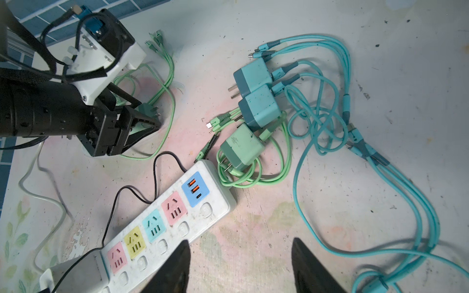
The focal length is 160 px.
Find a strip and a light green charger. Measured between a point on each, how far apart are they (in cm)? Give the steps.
Strip: at (177, 215), depth ~ 22.9 cm
Light green charger: at (241, 149), depth ~ 20.7 cm
Difference across the image ~ 12.2 cm
Depth difference = 22.9 - 20.7 = 2.2 cm
Straight-line distance = sqrt(difference across the image**2 + depth difference**2) = sqrt(12.2**2 + 2.2**2) = 12.4 cm
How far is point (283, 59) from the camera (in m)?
0.243
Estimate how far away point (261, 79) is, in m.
0.221
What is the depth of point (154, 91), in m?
0.317
